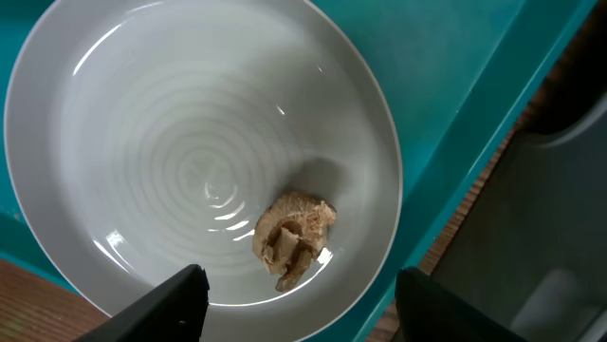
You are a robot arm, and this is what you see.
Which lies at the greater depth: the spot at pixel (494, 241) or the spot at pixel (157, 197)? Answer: The spot at pixel (157, 197).
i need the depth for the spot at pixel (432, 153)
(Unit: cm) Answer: 14.3 cm.
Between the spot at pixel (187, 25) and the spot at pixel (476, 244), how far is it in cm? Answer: 16.0 cm.
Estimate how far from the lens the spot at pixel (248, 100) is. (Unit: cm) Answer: 14.3 cm.
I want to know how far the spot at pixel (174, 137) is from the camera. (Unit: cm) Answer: 15.4 cm.
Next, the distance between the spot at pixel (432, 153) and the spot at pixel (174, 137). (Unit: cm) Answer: 12.5 cm.
